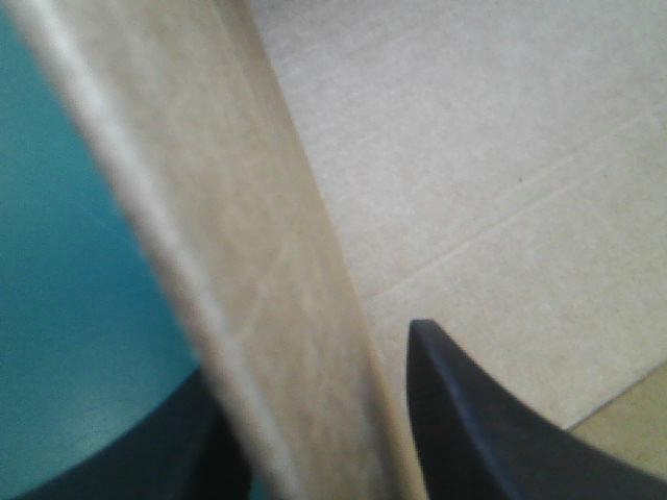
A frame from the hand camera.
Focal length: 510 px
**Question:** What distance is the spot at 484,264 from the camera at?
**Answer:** 27.6 centimetres

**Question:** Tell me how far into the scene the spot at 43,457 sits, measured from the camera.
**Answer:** 25.3 centimetres

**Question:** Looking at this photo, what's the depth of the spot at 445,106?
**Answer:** 28.4 centimetres

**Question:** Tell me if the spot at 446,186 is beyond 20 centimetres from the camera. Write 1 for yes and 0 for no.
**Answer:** 1

